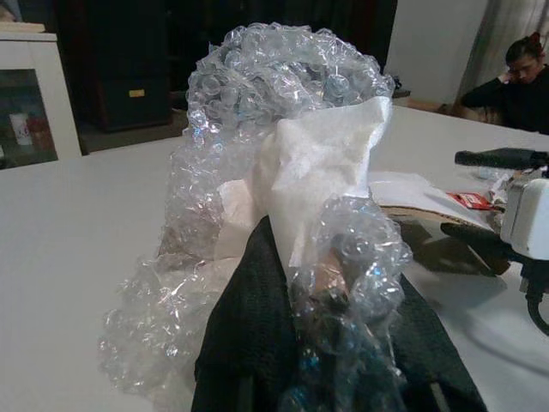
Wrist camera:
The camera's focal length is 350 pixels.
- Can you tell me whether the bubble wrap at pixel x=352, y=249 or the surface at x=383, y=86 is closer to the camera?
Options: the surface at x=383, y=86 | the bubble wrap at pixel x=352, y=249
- the bubble wrap at pixel x=352, y=249
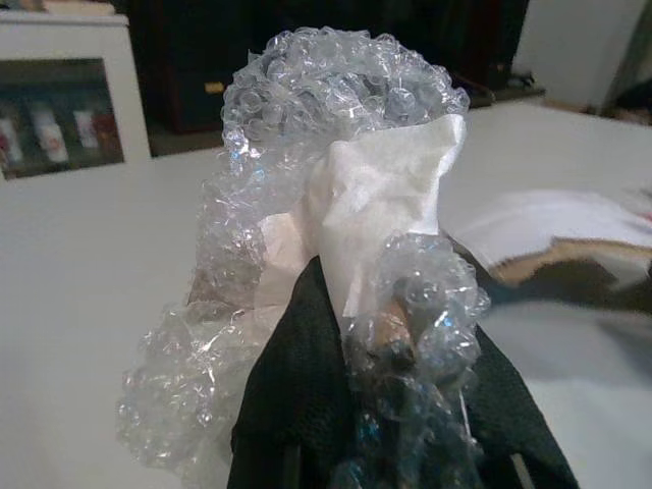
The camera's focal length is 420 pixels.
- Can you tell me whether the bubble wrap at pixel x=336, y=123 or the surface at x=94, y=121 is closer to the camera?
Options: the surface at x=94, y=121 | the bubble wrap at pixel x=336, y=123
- the bubble wrap at pixel x=336, y=123
